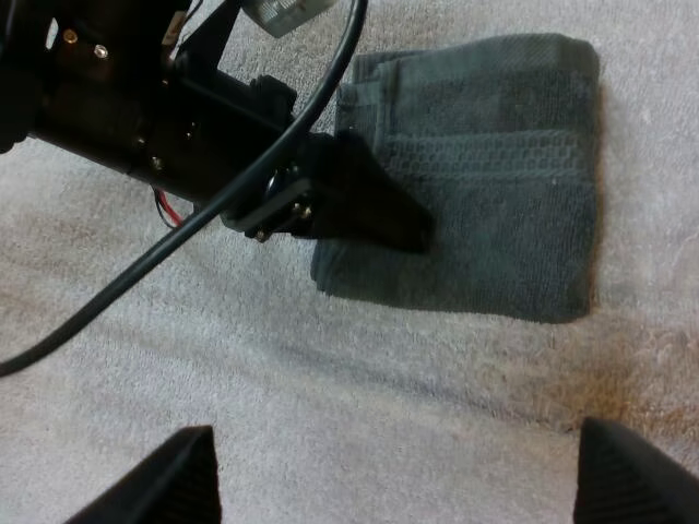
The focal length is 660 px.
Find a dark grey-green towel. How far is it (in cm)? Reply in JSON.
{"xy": [484, 126], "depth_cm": 36.7}
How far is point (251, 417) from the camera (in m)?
0.408
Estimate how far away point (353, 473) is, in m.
0.380
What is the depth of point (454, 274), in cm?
36.6
